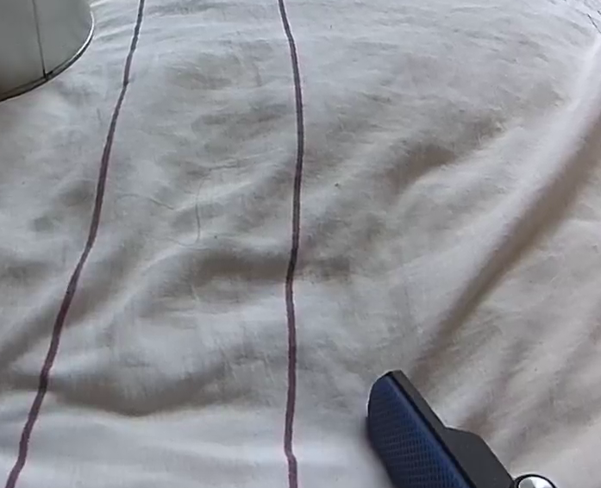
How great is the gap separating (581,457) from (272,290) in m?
0.087

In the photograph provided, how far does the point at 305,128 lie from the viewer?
0.152 metres

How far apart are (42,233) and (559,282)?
0.461ft

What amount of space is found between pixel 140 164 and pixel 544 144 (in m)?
0.142

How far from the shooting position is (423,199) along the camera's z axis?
0.150 m

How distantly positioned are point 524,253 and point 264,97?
8.9 cm

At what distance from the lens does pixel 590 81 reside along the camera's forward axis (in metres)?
0.226

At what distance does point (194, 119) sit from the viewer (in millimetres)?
149

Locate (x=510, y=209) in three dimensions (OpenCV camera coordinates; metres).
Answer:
(0.065, -0.010, 0.154)

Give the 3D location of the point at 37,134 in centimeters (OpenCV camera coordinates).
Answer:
(-7.5, -3.2, 13.8)

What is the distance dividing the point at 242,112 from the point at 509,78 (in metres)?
0.119

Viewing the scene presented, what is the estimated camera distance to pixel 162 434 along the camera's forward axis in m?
0.098

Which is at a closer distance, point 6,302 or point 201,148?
point 6,302

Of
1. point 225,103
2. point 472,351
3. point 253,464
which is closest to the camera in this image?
point 253,464

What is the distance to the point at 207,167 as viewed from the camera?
14.0cm

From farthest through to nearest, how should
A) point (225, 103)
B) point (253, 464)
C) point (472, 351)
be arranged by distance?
point (225, 103), point (472, 351), point (253, 464)

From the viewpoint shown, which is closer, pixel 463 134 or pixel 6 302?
pixel 6 302

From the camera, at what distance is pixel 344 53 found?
17.6 centimetres

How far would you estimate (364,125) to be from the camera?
15.8 centimetres

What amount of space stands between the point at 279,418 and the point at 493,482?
0.151 ft

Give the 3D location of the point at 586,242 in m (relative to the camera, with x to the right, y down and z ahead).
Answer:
(0.093, 0.000, 0.152)

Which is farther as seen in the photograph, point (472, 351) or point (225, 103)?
point (225, 103)

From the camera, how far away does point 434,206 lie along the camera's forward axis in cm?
15.0
